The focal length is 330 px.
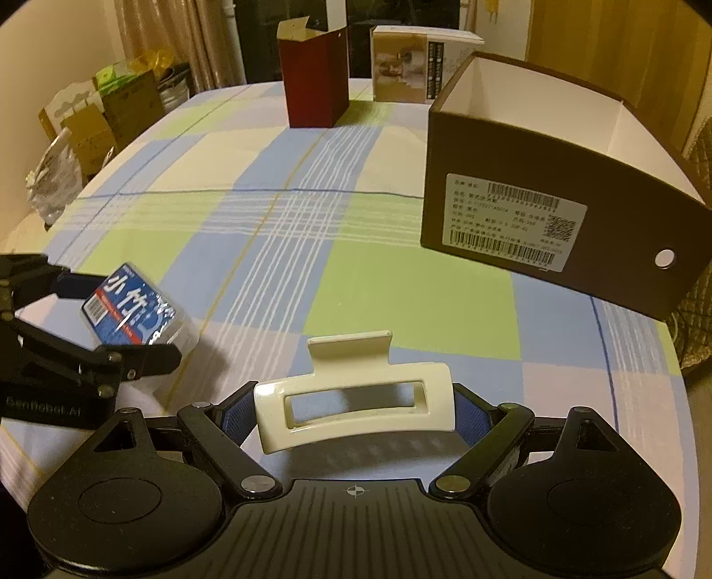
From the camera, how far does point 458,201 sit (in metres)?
0.218

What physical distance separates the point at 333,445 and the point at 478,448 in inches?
4.69

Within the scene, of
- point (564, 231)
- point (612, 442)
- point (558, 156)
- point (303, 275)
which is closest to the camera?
point (612, 442)

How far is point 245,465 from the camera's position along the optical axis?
6.4 centimetres

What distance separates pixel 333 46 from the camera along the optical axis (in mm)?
342

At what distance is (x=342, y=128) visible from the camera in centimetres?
42.3

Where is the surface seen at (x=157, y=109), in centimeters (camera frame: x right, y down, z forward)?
(-86.3, -86.8, 106.7)

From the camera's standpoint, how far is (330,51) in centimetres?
34.0

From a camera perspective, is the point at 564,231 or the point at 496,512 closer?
the point at 496,512

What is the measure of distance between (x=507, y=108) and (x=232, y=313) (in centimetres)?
47.7

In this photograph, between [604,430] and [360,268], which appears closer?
[604,430]

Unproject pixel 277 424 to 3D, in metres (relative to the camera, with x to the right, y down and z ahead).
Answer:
(-0.029, 0.043, 0.117)

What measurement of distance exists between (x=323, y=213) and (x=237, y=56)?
177.0cm

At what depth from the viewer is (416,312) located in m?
0.227

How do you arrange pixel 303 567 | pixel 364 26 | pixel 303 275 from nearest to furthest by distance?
pixel 303 567 → pixel 303 275 → pixel 364 26

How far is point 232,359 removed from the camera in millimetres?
210

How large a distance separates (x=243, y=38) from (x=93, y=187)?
1.598m

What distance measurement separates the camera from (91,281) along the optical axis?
17.8cm

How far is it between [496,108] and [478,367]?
0.427m

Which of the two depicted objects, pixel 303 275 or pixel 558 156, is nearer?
pixel 558 156

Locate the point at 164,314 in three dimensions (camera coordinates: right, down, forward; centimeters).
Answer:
(-10.9, 0.3, 16.8)

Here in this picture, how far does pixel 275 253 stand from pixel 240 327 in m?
0.076

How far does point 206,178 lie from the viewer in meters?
0.365
